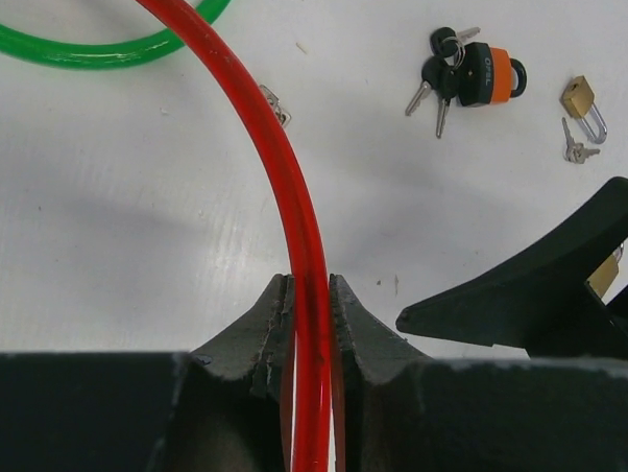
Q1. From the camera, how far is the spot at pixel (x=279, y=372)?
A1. 77 mm

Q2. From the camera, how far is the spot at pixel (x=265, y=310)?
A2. 105 mm

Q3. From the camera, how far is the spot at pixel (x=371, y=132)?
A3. 294 mm

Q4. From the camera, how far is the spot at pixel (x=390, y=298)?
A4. 311 mm

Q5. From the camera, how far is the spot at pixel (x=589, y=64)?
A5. 395 mm

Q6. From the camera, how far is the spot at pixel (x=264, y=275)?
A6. 267 mm

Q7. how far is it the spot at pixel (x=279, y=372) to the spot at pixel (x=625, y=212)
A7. 170 mm

